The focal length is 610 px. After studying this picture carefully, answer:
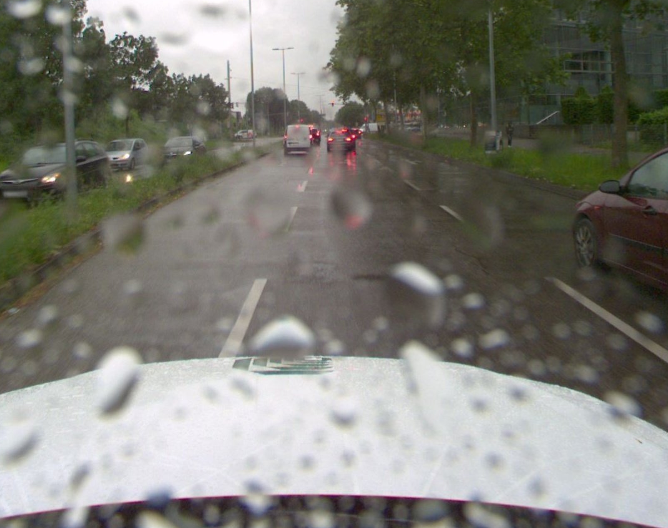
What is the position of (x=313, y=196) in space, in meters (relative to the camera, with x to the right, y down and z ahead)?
(-0.51, -1.53, 14.05)

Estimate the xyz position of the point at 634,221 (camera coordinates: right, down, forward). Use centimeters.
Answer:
(257, -39, 557)

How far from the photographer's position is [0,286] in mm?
5486

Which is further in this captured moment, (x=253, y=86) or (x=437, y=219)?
(x=253, y=86)

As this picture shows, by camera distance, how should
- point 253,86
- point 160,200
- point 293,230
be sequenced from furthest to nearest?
1. point 253,86
2. point 160,200
3. point 293,230

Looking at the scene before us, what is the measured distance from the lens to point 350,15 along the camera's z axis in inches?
1701

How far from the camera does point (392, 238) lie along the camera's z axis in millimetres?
8733

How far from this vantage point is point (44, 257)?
656 cm

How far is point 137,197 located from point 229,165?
36.1ft

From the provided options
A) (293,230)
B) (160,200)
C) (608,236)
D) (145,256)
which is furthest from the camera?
(160,200)

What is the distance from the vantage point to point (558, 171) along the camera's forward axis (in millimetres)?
16704

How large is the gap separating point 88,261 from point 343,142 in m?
34.3

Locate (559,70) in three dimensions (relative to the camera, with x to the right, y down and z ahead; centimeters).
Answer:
(1019, -869, 2749)

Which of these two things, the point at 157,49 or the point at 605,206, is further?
the point at 157,49

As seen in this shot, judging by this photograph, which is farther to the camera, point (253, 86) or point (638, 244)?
point (253, 86)

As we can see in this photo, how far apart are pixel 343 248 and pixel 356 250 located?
0.84 feet

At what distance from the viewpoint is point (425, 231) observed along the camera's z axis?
30.3 feet

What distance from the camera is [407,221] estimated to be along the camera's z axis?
1026 cm

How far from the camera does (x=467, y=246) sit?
8.23 m

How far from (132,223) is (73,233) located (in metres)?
2.18

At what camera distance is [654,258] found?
17.3ft

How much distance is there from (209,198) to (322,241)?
6.37 meters

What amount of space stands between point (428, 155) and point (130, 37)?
86.4 ft
